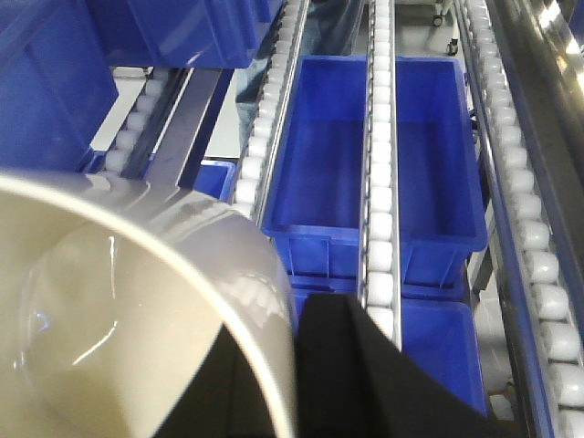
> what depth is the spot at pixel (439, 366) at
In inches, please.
30.5
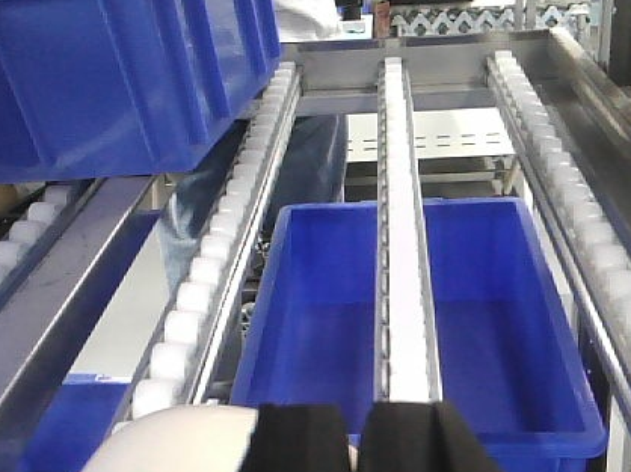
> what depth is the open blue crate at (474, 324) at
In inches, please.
41.2
